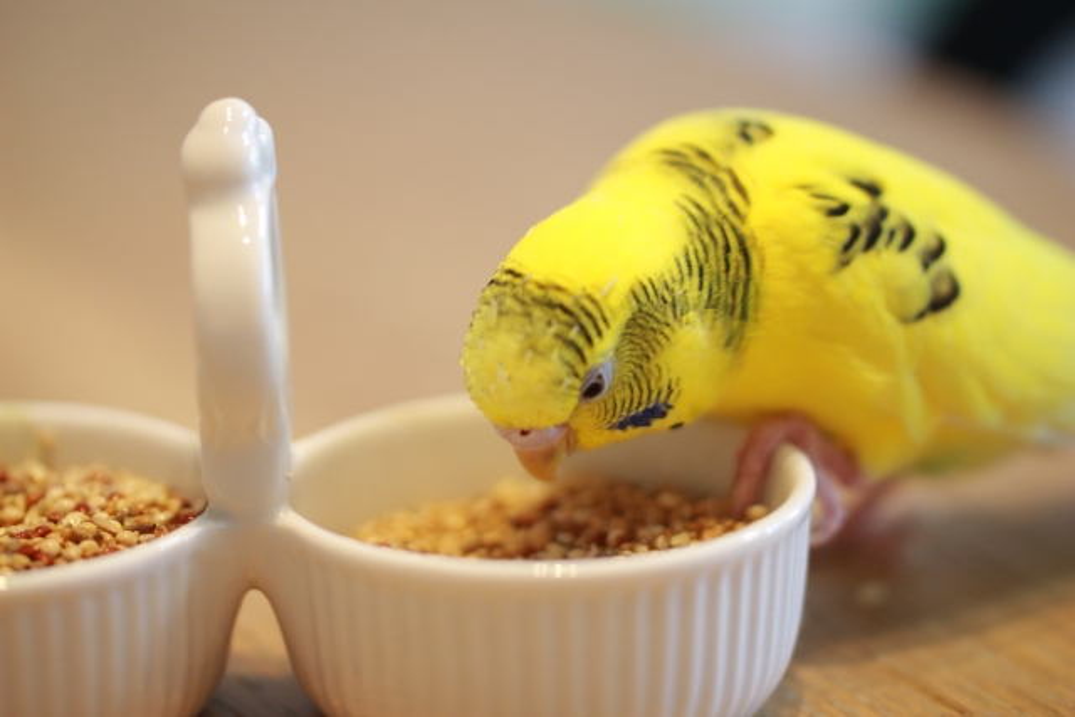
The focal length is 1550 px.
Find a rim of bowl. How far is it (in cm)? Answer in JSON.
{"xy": [553, 566], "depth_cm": 18.8}
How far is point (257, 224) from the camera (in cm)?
19.1
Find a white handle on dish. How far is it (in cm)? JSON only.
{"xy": [239, 311], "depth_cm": 18.8}
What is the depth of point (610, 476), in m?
0.251
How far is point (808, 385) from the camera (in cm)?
23.8
